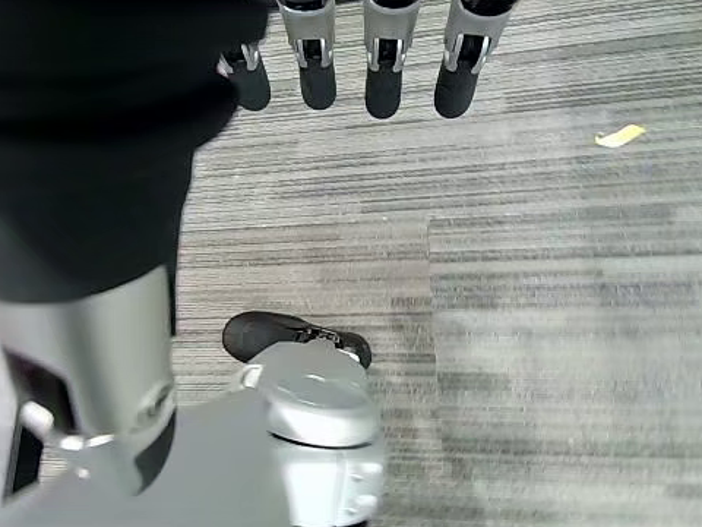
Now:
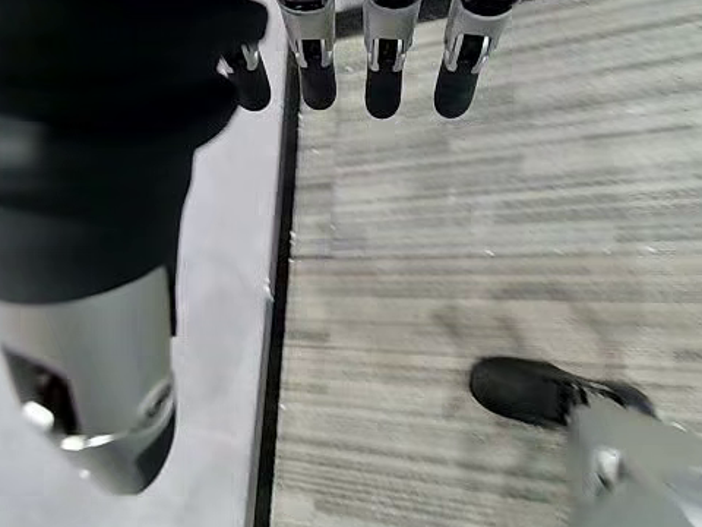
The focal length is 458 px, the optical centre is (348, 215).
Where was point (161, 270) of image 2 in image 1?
on the gripper
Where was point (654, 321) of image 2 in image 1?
[381, 276]
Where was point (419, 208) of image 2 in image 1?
[207, 185]
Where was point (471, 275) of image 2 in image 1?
[247, 244]
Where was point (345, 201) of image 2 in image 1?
hidden
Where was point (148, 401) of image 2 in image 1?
on the gripper
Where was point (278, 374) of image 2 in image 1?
hidden
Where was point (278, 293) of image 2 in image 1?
hidden
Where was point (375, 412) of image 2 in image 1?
hidden
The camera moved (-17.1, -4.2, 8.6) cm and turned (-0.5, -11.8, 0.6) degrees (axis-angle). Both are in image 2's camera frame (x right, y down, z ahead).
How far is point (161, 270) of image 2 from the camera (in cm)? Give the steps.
In image 1: it moves with the camera, so can't triangulate
Depth by eye ≈ 7.6 cm
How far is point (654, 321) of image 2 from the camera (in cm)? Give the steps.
In image 1: (381, 276)
Lens distortion: small
Corrected for the turn = (381, 276) rotated by (0.5, 11.8, -0.6) degrees = (479, 273)
Parallax in x = 479 - 654 = -175 px
Pixels from centre = 479 - 348 = 131 px
Depth = (focal length · move right - pixels from centre · move ahead) / parallax = (458 · (-17.1) - 131 · 8.6) / (-175) = (-7831.8 - 1126.6) / (-175) = -8958.4 / (-175) = 51.2 cm
